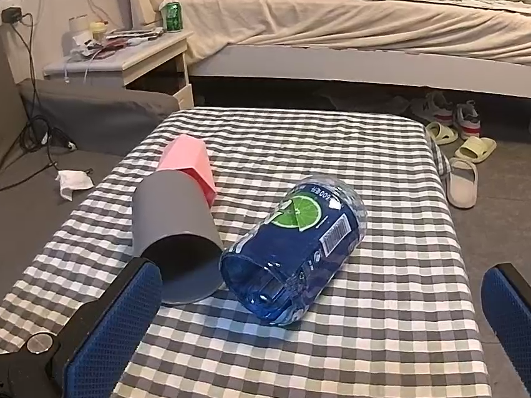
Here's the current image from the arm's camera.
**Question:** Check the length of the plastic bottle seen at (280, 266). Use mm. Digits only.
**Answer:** 120

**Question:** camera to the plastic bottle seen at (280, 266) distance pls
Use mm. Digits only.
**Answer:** 233

